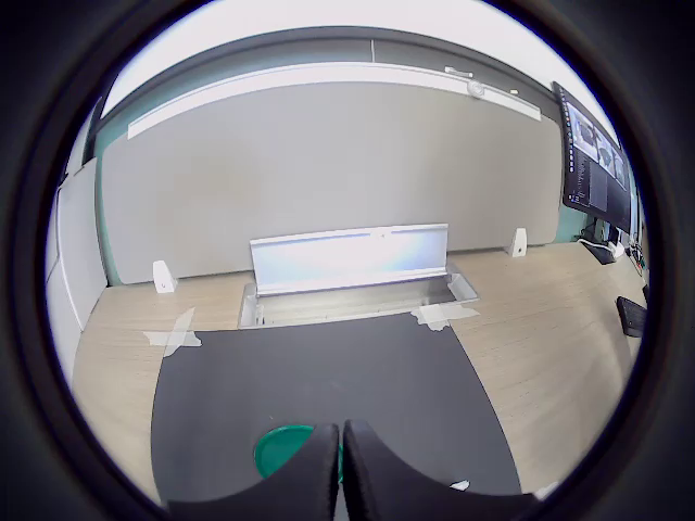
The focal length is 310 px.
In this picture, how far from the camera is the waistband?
No waistband in view, so I can't say.
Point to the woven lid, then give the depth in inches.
The camera can't see the woven lid from here.
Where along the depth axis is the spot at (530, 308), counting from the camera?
15.6 inches, roughly.
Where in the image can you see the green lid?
(279, 449)
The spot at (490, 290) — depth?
The camera is 17.7 inches from the spot at (490, 290).
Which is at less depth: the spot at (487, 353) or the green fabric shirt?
I can't see the green fabric shirt here.
